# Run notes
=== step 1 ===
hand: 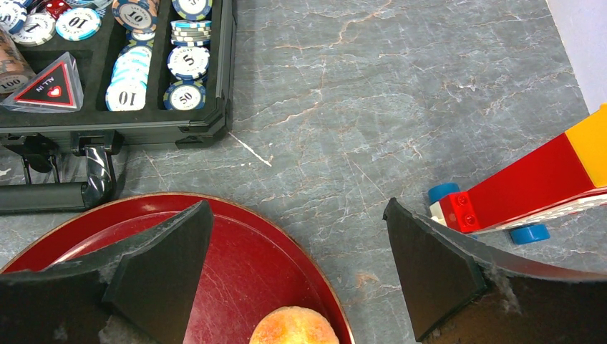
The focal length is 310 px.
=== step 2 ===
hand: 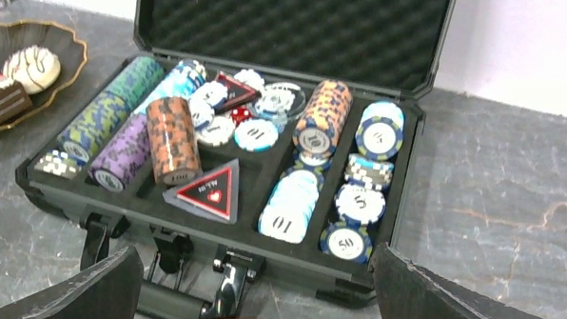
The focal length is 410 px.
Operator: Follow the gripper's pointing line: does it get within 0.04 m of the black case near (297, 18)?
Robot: No
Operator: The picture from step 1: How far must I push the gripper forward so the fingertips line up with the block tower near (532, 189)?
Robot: ~0.028 m
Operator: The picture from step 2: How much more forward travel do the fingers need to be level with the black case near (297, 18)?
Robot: ~0.346 m
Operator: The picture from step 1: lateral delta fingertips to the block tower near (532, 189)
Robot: Right by 0.142 m
